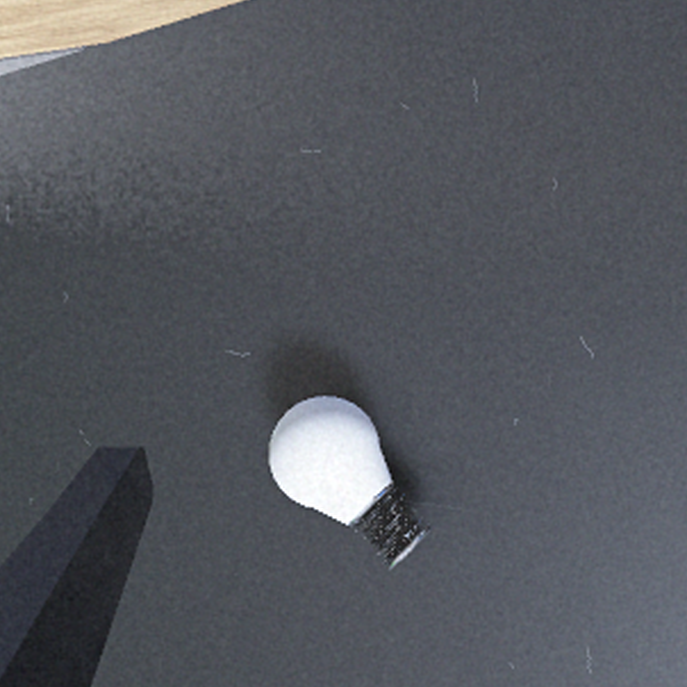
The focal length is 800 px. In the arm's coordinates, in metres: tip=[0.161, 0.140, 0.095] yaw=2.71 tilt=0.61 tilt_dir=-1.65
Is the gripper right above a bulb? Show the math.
Bulb: pixel (342, 472)
Spot straight below the gripper: (533, 391)
Offset right in the image ≈ -0.048 m
Offset up in the image ≈ -0.020 m
Image right, in the arm's axes = (cos(yaw), sin(yaw)) = (cos(2.71), sin(2.71)) = (-0.908, 0.418)
Image up, in the arm's axes = (-sin(yaw), cos(yaw)) = (-0.418, -0.908)
Move = offset right × image right + offset up × image up = -0.048 × (-0.908, 0.418) + (-0.020) × (-0.418, -0.908) = (0.052, -0.002) m
Goal = tip + move = (0.161, 0.140) + (0.052, -0.002) = (0.213, 0.138) m
Length of the move = √(0.052² + (-0.002)²) = 0.052 m
Lined up (within 0.02 m)? 0.052 ≥ 0.02, so no
